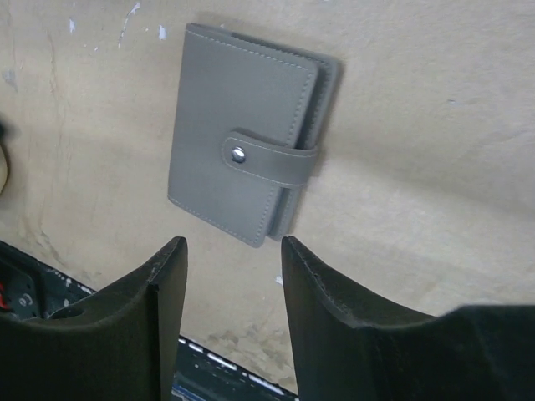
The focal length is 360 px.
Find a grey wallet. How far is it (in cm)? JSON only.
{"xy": [256, 83], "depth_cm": 18.2}
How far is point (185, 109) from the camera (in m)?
0.206
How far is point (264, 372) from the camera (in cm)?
27.8
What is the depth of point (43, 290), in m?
0.376
